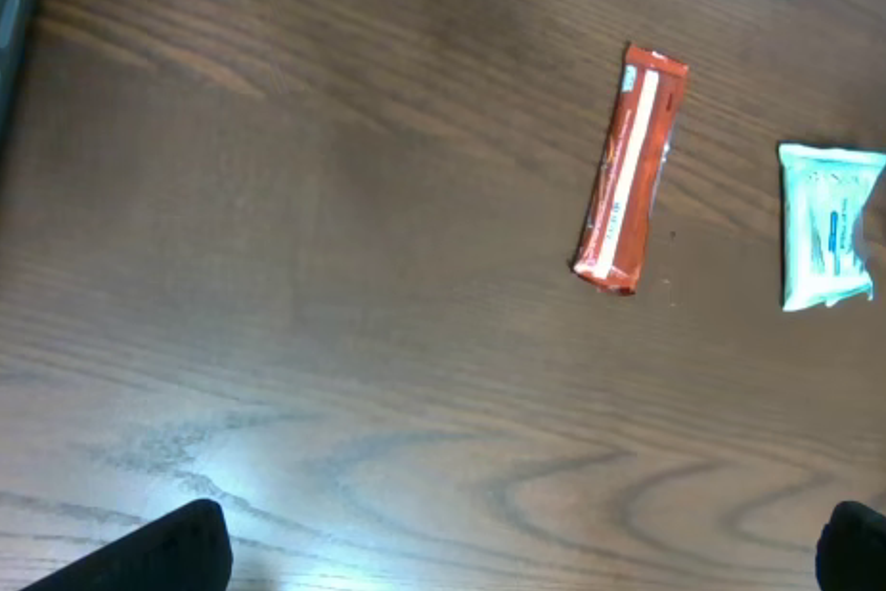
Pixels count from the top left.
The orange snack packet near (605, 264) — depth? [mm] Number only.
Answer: 440
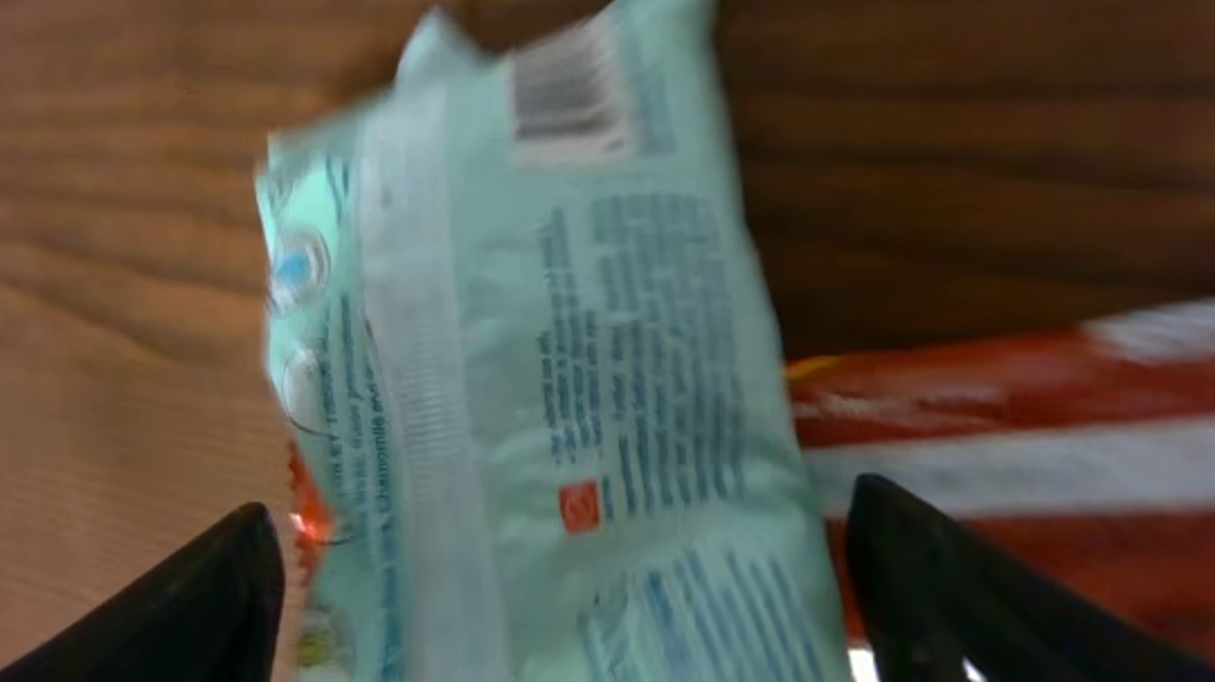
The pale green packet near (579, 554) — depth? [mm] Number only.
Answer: 80
